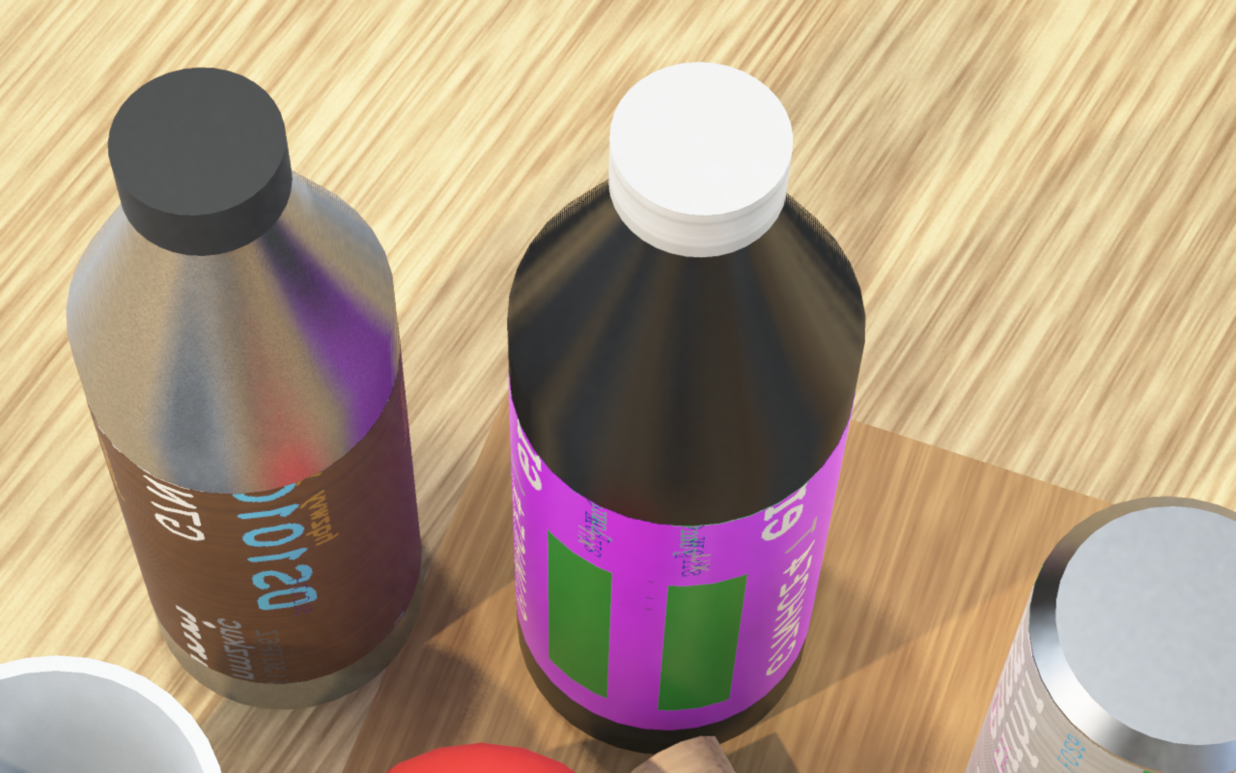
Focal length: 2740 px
delta depth the point at (936,596) vs the bottle seen at (678,419), in centimeters? Digits only. 15
How far apart, point to point, are the point at (1008,165) and the bottle seen at (678,419), in centimeters? Digits only. 23
What distance is the point at (1008,165) from the camera at, in centimeters? Digits only. 68
What's the depth to the point at (1212,670), in centimeters? Digits only. 47
How far apart are the point at (238,679) and the point at (556,72) in real space, point to point, in centimeters? Digits only. 18
By what amount is the point at (556,72) deeper than the point at (182,455), in centimeters? Digits only. 19
Give the 3D distance separating the point at (268,125) and the point at (936,596). (Unit: centimeters) Digits only. 23
